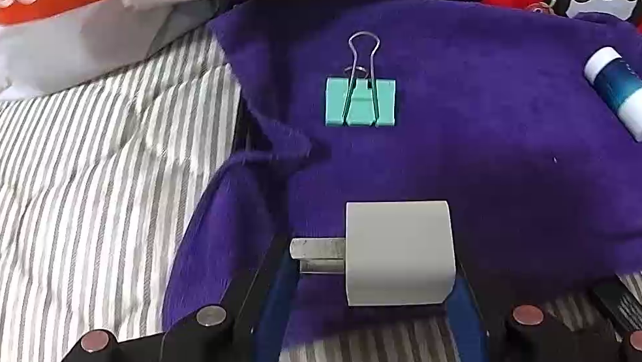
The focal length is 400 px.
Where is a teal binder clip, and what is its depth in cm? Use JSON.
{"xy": [358, 100], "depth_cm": 23.4}
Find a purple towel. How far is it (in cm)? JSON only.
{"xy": [503, 129], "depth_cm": 25.3}
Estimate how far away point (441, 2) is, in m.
0.282
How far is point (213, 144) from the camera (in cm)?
22.6
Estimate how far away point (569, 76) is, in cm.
30.1
